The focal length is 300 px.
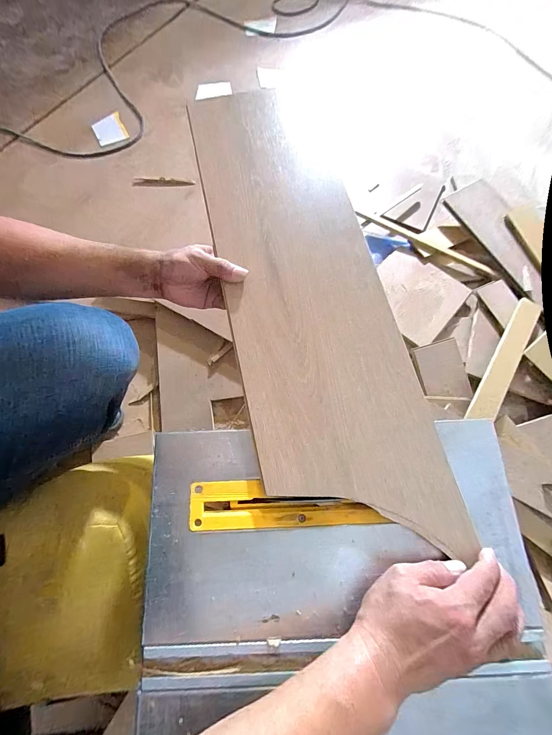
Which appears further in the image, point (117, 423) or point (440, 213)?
point (440, 213)

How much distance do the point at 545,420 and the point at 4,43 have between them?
215.6cm

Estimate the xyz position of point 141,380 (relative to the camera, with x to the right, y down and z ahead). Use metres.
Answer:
(-0.299, 0.029, 0.679)

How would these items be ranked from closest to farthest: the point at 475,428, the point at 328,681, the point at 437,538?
the point at 328,681, the point at 437,538, the point at 475,428

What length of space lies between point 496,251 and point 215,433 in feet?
2.69

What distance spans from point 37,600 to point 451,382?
0.74 m

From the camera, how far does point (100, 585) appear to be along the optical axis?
1.135ft

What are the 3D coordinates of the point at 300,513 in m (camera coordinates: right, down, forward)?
(0.027, 0.159, 0.331)

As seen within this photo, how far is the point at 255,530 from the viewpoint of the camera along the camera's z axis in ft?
1.07

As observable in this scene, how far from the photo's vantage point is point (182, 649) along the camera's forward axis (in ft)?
0.98

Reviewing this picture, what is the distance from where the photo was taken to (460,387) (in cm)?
64.3

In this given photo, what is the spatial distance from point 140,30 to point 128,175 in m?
0.63

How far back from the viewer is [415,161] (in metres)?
1.54

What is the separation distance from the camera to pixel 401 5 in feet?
4.16

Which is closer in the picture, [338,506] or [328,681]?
[328,681]

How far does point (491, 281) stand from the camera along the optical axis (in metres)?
0.73

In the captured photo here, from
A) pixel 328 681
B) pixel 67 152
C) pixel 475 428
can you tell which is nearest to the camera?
pixel 328 681

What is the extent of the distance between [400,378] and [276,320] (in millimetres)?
167

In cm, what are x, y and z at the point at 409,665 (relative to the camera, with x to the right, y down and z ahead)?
(10.9, 24.3, 24.8)

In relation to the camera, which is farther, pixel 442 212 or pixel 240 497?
pixel 442 212

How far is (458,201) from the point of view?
781 millimetres

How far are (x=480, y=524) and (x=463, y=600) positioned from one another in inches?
3.80

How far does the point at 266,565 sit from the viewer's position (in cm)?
31.6
